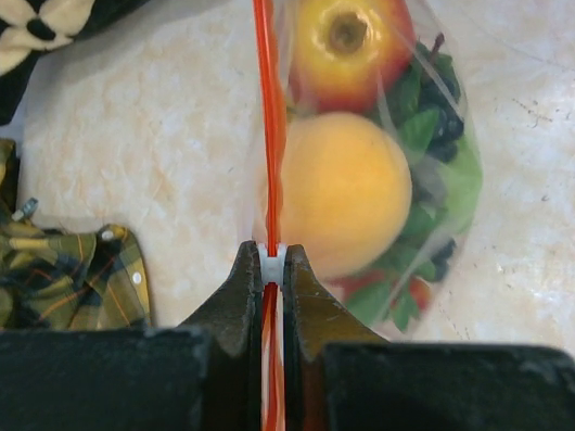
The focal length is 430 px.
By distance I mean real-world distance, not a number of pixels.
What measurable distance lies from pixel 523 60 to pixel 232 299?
33.3 cm

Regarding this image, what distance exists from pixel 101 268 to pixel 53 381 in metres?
0.474

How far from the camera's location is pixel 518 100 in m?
0.328

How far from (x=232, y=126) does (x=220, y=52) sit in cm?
8.4

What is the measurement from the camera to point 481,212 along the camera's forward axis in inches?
13.17

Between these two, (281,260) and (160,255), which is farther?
(160,255)

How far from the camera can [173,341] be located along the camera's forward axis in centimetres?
3.4

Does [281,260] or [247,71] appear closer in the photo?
[281,260]

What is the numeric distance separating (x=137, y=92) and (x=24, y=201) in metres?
0.227

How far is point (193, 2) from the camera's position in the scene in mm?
462

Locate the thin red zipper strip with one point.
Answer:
(267, 103)

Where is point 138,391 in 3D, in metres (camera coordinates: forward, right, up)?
(0.031, -0.011, -0.013)

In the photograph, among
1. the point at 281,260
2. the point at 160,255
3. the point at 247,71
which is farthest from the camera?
the point at 160,255

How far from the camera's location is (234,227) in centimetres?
42.2

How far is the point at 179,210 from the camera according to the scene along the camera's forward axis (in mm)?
451

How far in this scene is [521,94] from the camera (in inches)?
12.89

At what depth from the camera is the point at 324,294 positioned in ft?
0.329

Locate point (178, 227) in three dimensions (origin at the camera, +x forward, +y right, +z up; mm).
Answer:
(450, -117, -13)
